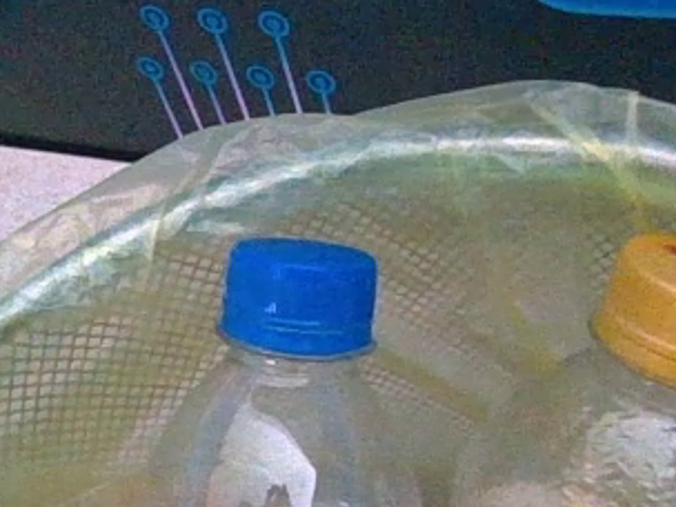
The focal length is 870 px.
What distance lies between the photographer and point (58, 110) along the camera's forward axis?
0.58m

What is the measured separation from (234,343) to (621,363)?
75mm

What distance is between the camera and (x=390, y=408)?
0.808 feet

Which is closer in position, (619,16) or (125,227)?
(125,227)

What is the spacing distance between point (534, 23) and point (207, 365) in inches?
10.43

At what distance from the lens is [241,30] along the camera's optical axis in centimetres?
46.7

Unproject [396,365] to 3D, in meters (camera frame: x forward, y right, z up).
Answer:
(0.229, 0.015, -0.029)

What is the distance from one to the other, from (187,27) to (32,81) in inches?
5.89

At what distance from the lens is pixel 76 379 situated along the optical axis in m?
0.19

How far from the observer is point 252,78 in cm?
49.6

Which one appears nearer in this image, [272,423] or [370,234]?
[272,423]

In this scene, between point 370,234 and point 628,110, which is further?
point 370,234

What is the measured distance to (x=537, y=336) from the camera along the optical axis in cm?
20.9

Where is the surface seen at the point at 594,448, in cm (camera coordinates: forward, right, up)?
(17.4, 5.1, -3.9)

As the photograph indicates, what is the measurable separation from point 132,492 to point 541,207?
0.13m

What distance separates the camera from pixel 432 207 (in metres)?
0.18

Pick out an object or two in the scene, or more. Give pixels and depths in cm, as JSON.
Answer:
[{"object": "blue-capped bottle", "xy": [279, 494], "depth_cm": 16.5}]

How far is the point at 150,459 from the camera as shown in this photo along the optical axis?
22.2 centimetres
